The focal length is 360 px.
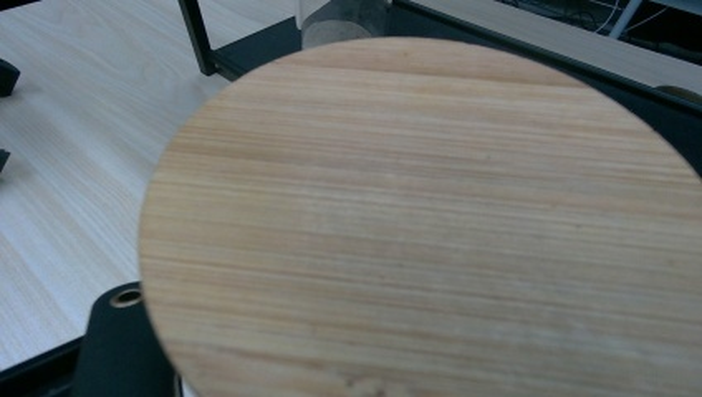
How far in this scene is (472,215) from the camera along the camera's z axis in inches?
2.12

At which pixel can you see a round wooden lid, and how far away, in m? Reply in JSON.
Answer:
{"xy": [431, 224], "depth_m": 0.053}

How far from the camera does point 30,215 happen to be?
198mm

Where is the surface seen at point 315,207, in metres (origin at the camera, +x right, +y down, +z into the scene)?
(-0.005, 0.001, 0.055)

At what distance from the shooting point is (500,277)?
0.161 feet

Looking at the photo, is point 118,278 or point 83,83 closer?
point 118,278

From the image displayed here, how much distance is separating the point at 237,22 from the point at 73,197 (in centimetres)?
23.2

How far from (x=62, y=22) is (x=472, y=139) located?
0.434 metres

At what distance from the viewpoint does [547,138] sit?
0.062 m

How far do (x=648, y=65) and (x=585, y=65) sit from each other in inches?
4.48

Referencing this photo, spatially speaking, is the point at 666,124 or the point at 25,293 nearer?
the point at 25,293

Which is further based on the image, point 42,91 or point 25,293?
point 42,91

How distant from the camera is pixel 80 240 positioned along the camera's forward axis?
0.190 m

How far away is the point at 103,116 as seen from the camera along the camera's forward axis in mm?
256

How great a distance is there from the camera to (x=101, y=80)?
28.3 centimetres

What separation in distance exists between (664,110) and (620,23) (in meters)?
1.689

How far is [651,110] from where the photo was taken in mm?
256

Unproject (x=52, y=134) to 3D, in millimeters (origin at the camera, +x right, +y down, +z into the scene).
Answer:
(-202, -43, 241)
